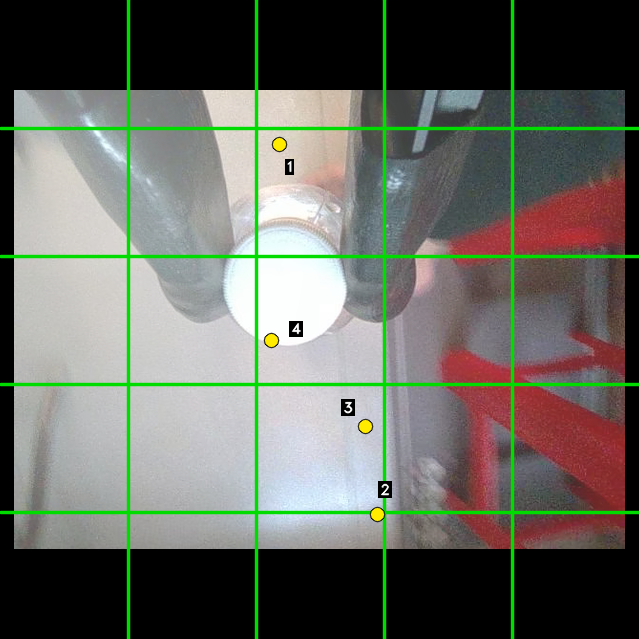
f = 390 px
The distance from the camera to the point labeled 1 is 25.7 inches.
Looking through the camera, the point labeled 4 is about 3.6 inches away.
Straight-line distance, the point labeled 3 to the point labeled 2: 8.3 inches.
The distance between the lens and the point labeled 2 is 32.6 inches.
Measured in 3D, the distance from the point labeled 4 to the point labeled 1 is 25.3 inches.
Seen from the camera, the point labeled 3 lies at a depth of 30.8 inches.
